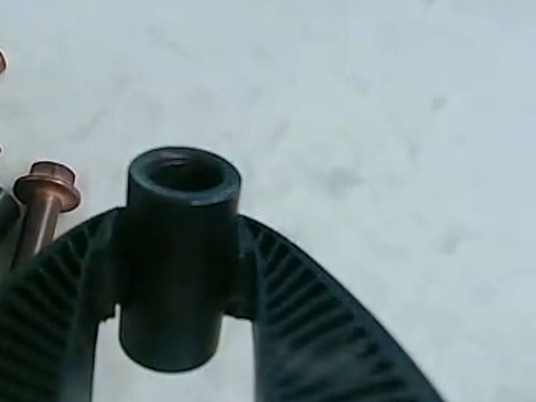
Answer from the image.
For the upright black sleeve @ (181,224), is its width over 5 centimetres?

No.

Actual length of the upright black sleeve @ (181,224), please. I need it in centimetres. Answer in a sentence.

At full length, the upright black sleeve @ (181,224) measures close to 4.3 centimetres.

